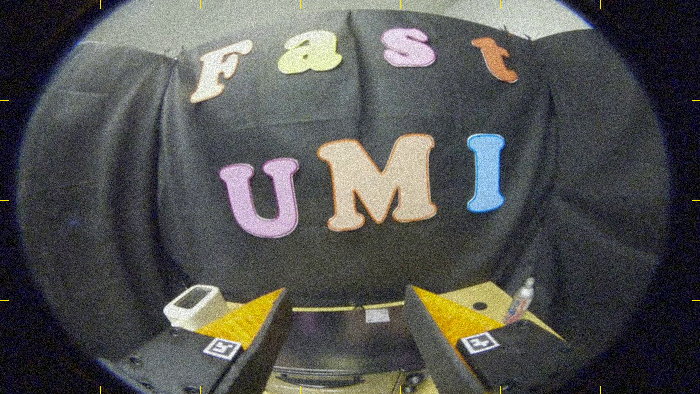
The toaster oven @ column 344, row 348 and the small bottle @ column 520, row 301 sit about 52.8 cm from each other.
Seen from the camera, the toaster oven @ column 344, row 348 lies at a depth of 30.2 cm.
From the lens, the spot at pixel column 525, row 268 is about 72.6 cm away.
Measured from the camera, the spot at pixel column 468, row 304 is 60.7 cm away.
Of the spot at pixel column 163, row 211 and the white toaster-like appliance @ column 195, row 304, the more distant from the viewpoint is the spot at pixel column 163, row 211.
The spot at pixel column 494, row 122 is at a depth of 65.1 cm.
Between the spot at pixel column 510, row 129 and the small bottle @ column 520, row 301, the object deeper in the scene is the spot at pixel column 510, row 129.
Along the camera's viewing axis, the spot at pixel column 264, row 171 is 68.1 cm out.
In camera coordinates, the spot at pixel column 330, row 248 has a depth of 70.1 cm.
